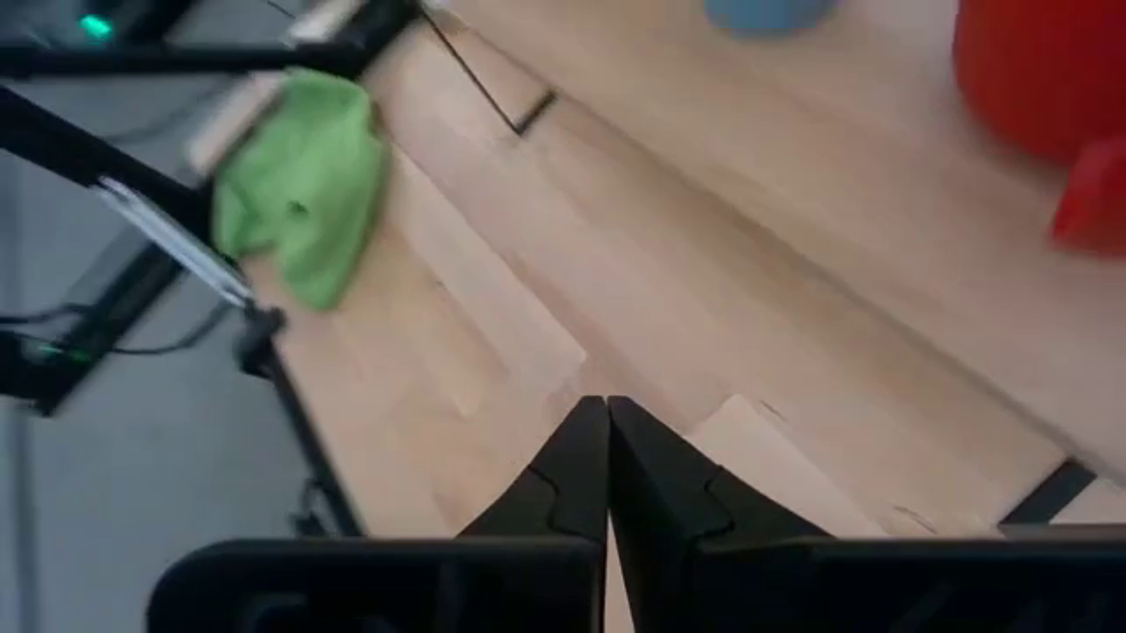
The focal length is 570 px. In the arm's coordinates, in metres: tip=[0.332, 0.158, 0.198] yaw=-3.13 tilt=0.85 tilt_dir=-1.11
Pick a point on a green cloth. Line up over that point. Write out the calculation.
Green cloth: pixel (303, 176)
Spot straight below the gripper: (767, 500)
Error right in the picture ~ -0.327 m
Error up in the picture ~ 0.263 m
Picture right, in the arm's axes = (cos(yaw), sin(yaw)) = (cos(-3.13), sin(-3.13)) = (-1.000, -0.012)
Picture up, in the arm's axes = (-sin(yaw), cos(yaw)) = (0.012, -1.000)
Move = error right * picture right + error up * picture up = -0.327 * (-1.000, -0.012) + 0.263 * (0.012, -1.000) = (0.330, -0.259) m
Goal = tip + move = (0.332, 0.158) + (0.330, -0.259) = (0.662, -0.101) m
Length of the move = sqrt(0.330**2 + (-0.259)**2) = 0.420 m
Lined up before moving (within 0.02 m)? 0.420 >= 0.02, so no
